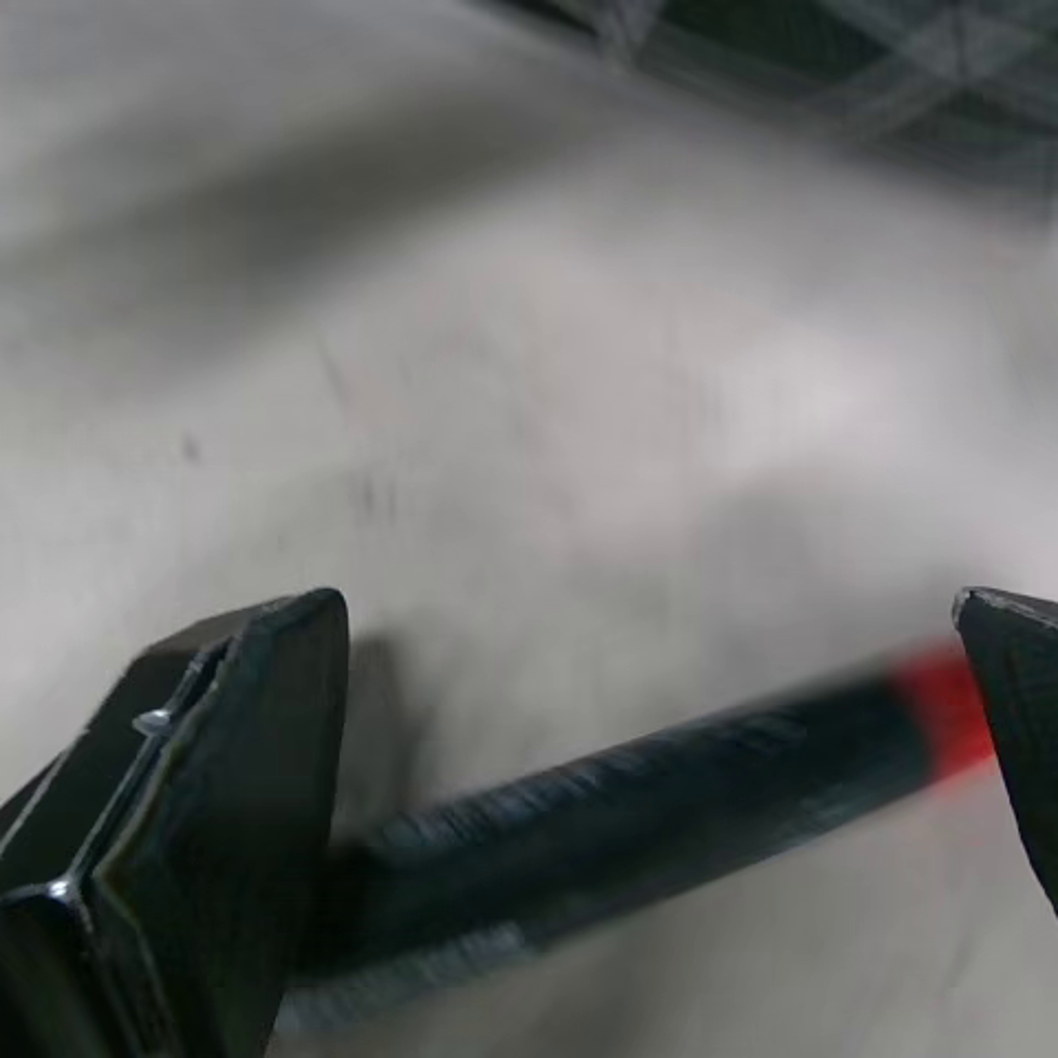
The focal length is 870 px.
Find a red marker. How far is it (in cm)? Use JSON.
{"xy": [627, 829], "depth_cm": 9.5}
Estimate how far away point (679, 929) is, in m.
0.097
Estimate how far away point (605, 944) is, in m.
0.095
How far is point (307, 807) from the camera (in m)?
0.081
